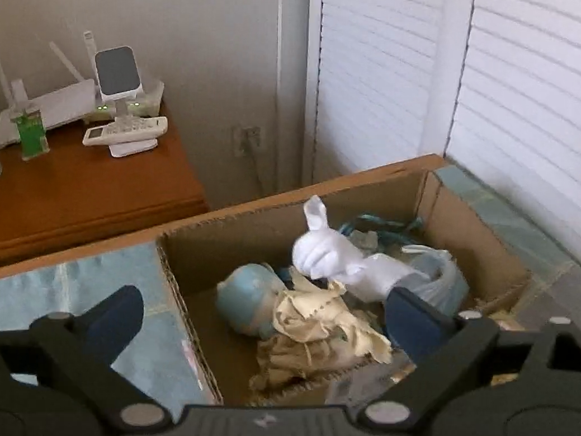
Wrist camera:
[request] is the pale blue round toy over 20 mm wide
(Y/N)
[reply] Y.
